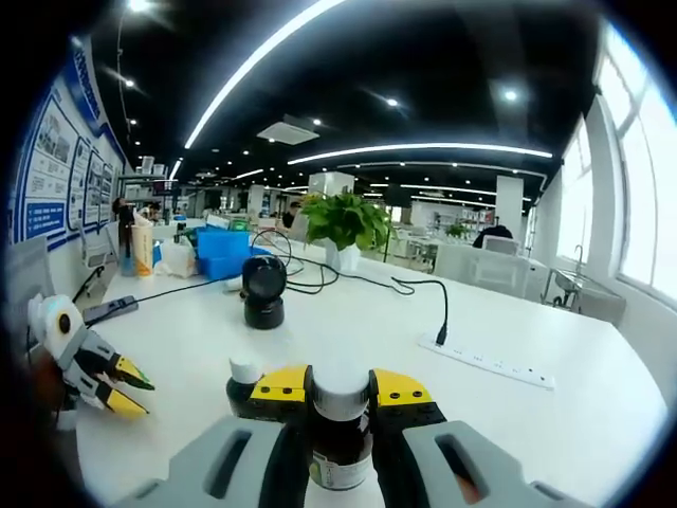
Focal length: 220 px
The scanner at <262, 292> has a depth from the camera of fifteen inches.
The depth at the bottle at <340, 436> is three inches.
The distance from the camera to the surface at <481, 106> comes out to eighty-four inches.
